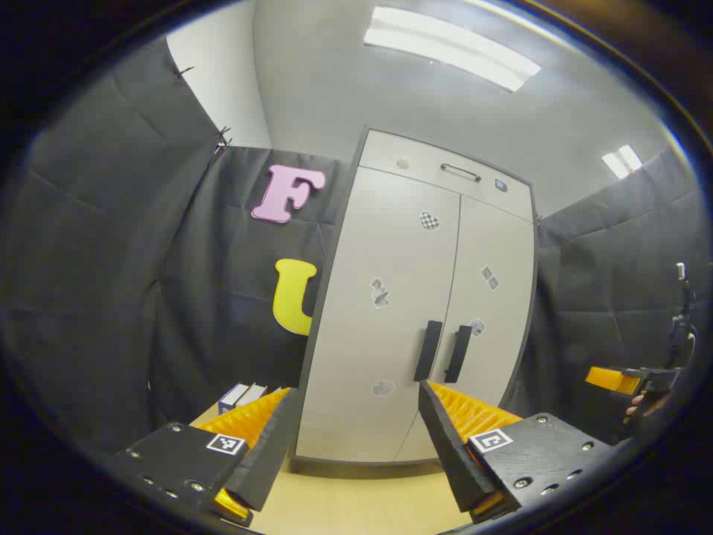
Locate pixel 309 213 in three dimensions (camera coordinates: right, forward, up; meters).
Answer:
(-0.211, 1.023, 0.274)

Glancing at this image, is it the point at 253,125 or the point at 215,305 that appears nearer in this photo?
the point at 215,305

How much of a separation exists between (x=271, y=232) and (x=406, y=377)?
0.831 meters

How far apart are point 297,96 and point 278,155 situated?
1.345m

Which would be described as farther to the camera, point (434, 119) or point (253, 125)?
point (253, 125)

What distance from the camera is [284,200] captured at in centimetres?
101.8

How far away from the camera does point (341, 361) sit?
0.445 m

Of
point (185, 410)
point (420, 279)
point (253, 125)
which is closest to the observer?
point (420, 279)

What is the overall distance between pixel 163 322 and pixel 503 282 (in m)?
1.228

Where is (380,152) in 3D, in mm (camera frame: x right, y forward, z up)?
(61, 539, 333)

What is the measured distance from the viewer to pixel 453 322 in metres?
0.482

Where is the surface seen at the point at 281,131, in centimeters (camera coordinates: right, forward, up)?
(-86.1, 223.3, 178.5)

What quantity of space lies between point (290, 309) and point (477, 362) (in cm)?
69.3

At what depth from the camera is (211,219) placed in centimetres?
90.6

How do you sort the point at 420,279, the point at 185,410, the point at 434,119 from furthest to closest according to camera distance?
1. the point at 434,119
2. the point at 185,410
3. the point at 420,279

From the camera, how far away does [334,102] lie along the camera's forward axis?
1.646m

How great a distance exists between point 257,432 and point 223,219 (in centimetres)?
106.3

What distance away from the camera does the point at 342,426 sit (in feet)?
1.374

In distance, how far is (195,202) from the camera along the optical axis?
885 millimetres

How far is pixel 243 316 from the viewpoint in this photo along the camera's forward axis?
2.827 ft

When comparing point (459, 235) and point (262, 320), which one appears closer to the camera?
point (459, 235)

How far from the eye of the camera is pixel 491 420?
0.081 metres

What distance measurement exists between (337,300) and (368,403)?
0.875 feet
